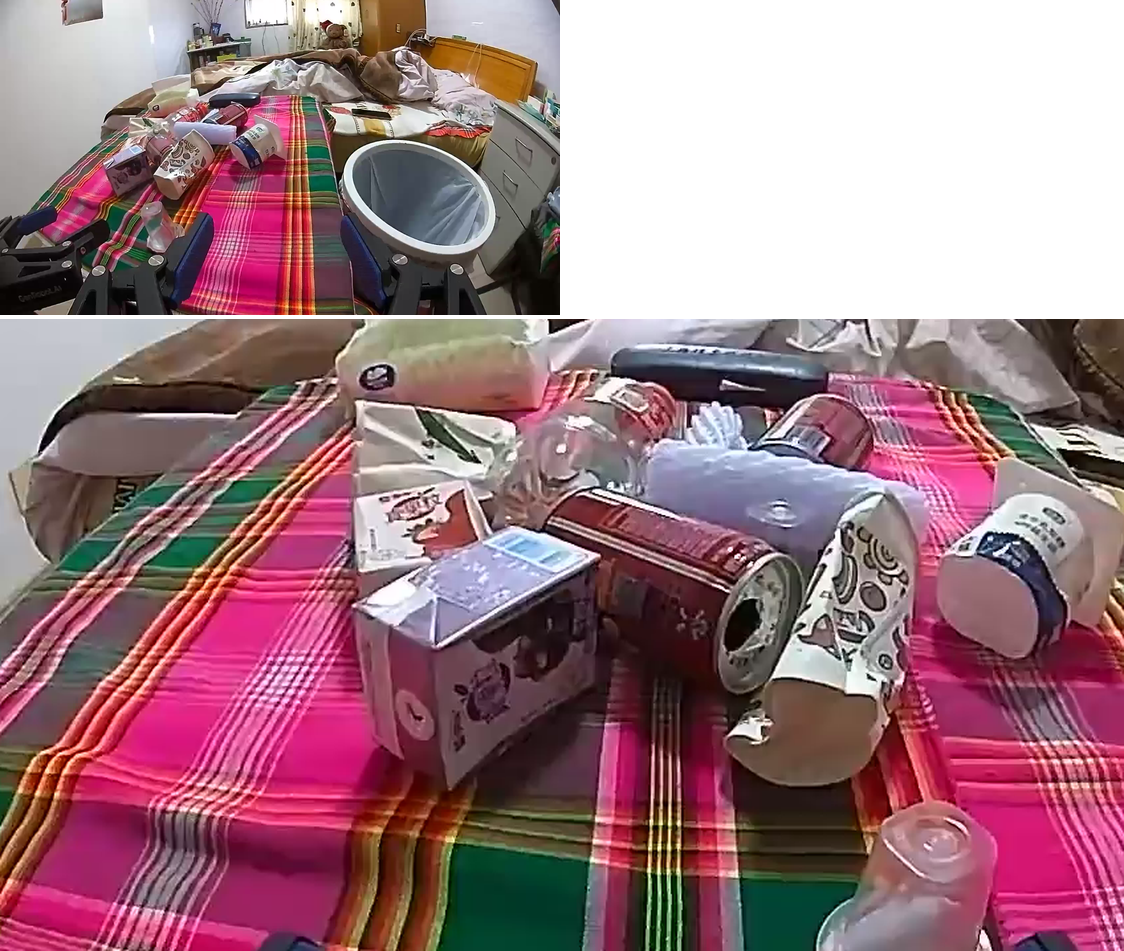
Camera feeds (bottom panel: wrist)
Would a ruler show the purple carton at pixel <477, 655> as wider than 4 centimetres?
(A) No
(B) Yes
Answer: (B)
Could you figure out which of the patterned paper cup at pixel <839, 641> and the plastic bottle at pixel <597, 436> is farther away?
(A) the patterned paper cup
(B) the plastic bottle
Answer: (B)
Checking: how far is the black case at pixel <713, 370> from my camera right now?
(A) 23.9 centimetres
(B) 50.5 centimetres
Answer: (B)
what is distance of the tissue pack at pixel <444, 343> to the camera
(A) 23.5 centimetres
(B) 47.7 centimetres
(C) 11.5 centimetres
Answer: (B)
